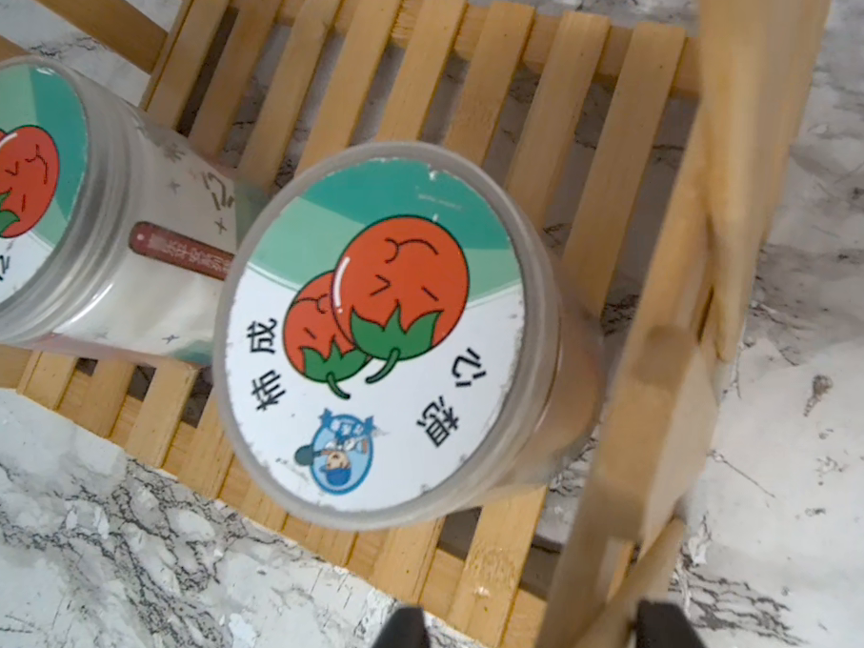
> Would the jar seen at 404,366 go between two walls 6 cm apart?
no
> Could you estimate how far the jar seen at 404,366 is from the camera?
13.9 cm
